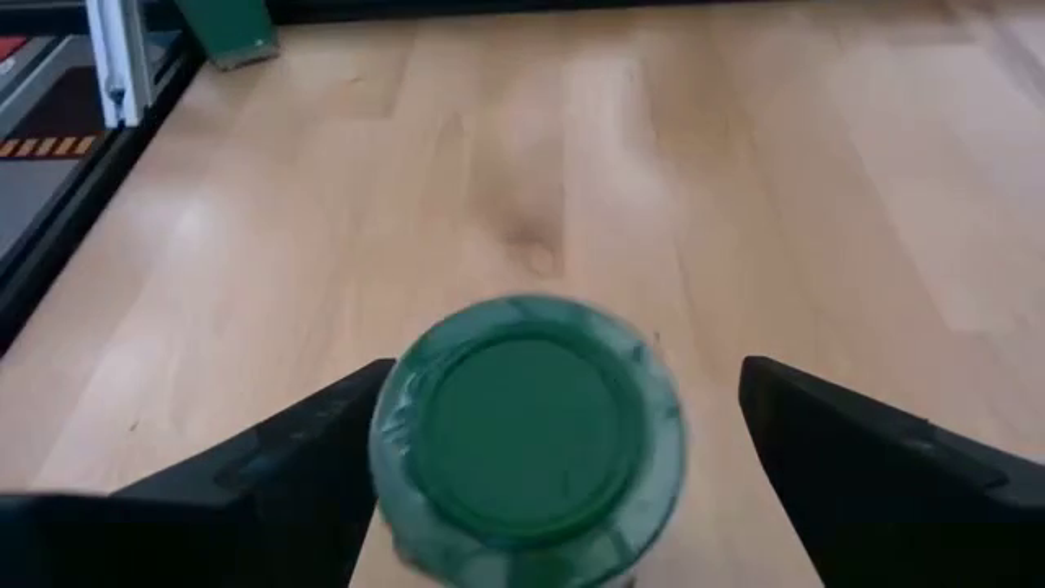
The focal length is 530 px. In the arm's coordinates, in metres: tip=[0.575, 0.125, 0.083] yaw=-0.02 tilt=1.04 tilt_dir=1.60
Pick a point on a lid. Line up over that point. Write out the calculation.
Lid: at (523, 440)
Spot straight below the gripper: (571, 379)
Error right in the image: about -0.007 m
Error up in the image: about -0.025 m
Image right, in the arm's axes = (cos(yaw), sin(yaw)) = (cos(-0.02), sin(-0.02)) = (1.000, -0.020)
Image up, in the arm's axes = (-sin(yaw), cos(yaw)) = (0.020, 1.000)
Move = error right * image right + error up * image up = -0.007 * (1.000, -0.020) + (-0.025) * (0.020, 1.000) = (-0.007, -0.025) m
Goal = tip + move = (0.575, 0.125) + (-0.007, -0.025) = (0.568, 0.100) m
Length of the move = sqrt((-0.007)^2 + (-0.025)^2) = 0.026 m
Already lined up (within 0.02 m)? 0.026 >= 0.02, so no
